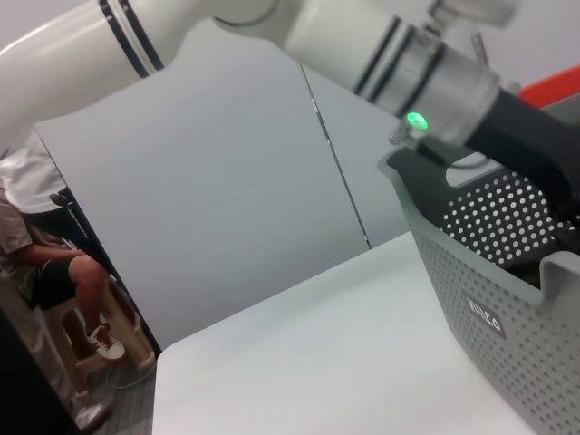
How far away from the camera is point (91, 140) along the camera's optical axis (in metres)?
0.825

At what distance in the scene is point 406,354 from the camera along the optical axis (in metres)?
0.552

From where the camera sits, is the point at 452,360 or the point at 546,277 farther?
the point at 452,360

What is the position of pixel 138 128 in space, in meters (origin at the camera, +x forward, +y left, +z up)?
(0.819, 0.234, 0.138)

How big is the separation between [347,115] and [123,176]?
0.354 meters

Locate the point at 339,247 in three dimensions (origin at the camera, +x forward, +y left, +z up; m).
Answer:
(0.895, -0.072, -0.044)

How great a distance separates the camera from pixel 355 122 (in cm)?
83.2

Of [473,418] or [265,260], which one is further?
[265,260]

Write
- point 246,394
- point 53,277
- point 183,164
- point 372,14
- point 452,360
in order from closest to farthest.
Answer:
point 372,14 < point 452,360 < point 246,394 < point 183,164 < point 53,277

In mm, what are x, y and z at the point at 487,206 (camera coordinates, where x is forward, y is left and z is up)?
(566, -196, 15)

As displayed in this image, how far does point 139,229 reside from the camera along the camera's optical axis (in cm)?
87.7

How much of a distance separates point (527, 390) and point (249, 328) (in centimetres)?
41.8

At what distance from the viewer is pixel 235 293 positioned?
91.9cm

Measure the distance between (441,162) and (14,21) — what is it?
0.613 metres

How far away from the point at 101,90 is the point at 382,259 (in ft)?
1.567

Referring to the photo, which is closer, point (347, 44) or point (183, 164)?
point (347, 44)

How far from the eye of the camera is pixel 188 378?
2.232 ft

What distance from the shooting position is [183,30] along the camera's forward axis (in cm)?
37.7

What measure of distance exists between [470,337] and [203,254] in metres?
0.526

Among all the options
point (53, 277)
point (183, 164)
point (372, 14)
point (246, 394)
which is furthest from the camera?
point (53, 277)

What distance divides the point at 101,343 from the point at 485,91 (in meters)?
2.015

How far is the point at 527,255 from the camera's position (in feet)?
1.920

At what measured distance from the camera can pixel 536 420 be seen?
39.0 centimetres
